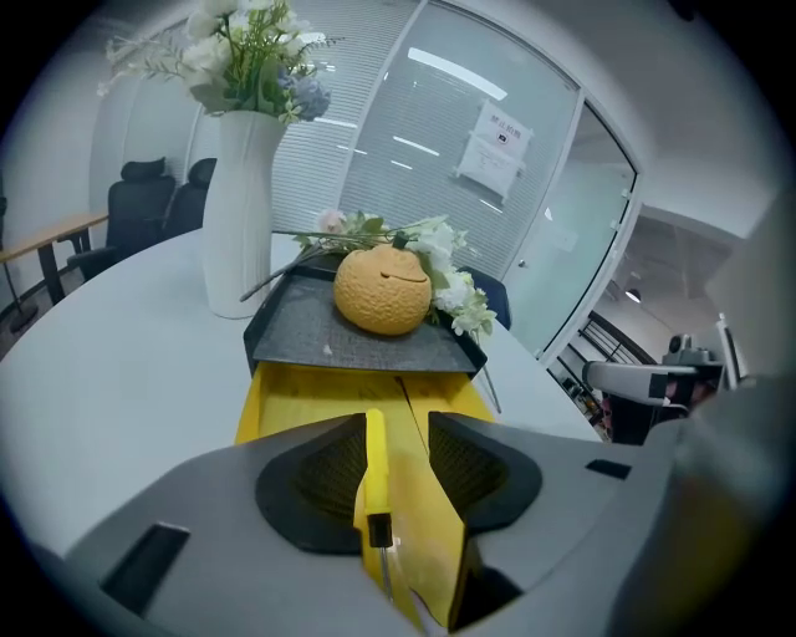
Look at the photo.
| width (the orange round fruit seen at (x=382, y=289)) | 85 mm |
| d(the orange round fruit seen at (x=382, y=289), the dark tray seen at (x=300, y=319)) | 79 mm |
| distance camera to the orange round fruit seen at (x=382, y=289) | 144 mm |
